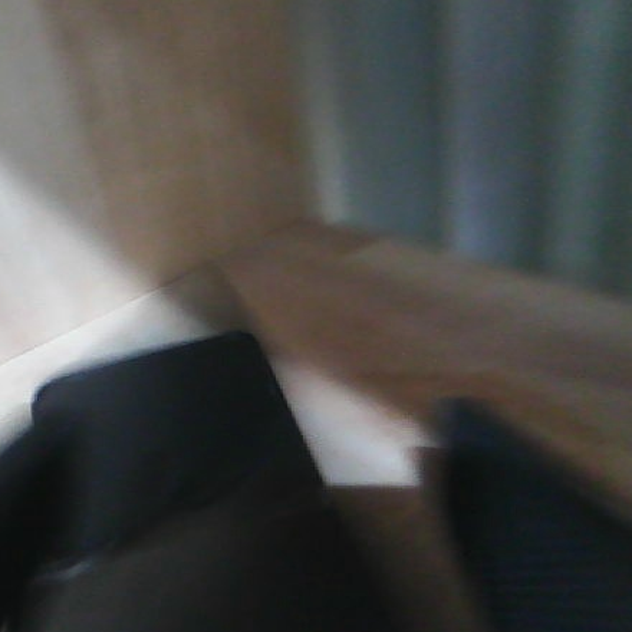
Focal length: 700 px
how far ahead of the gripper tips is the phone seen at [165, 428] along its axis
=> 0.083 meters
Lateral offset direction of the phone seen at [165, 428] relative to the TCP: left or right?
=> left
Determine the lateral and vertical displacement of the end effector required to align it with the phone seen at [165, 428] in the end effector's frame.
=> left: 0.026 meters, down: 0.050 meters
